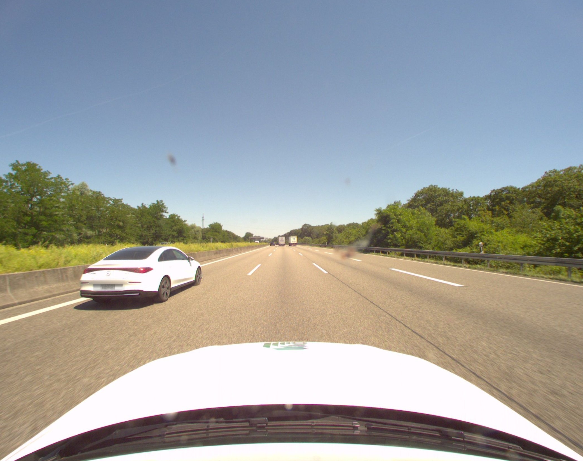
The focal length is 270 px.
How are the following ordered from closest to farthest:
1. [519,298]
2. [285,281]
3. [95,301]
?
[95,301]
[519,298]
[285,281]

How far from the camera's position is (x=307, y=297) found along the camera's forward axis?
7.41m

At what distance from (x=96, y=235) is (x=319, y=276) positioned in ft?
170

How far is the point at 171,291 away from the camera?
24.1 feet

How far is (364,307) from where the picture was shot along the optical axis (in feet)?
20.3

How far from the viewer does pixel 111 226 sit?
167ft

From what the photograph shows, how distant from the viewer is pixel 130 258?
5815mm

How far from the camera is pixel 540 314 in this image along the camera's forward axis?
5.58 metres

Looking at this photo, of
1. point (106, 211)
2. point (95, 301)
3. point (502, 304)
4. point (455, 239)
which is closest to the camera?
point (95, 301)

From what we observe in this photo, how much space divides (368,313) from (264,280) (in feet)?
18.5

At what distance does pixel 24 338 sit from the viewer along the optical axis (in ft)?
13.7

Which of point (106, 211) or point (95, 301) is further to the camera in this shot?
point (106, 211)

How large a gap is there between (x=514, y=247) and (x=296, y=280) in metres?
14.7

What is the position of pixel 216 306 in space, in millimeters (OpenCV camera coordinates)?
(-1789, 1780, 6337)

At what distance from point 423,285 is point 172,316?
25.1 feet

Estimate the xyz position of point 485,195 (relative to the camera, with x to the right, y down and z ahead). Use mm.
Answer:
(44948, -7906, 65202)

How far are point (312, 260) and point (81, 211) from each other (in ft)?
156

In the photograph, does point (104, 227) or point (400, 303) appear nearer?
point (400, 303)

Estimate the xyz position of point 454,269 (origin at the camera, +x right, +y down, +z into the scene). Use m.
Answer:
(8.40, 2.00, 14.32)

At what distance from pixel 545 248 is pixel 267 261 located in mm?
16820

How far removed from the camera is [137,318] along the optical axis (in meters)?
5.42

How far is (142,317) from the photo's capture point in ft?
17.8

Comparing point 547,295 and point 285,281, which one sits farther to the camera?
point 285,281
